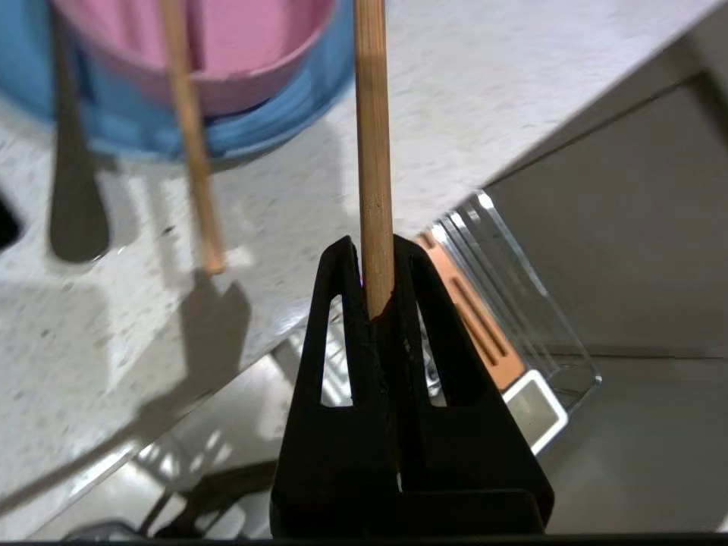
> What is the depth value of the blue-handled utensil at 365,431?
No blue-handled utensil in view, so I can't say.
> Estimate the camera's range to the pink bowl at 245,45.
23.9cm, roughly.
